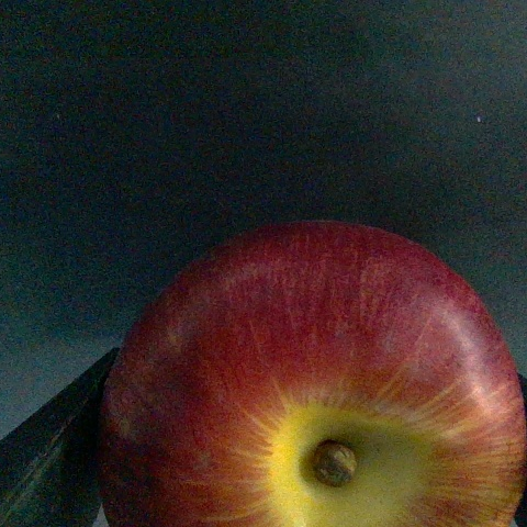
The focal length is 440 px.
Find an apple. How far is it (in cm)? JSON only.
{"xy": [318, 378], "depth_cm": 6.5}
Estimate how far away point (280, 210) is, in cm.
12.2
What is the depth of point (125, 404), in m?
0.071
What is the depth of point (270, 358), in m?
0.065
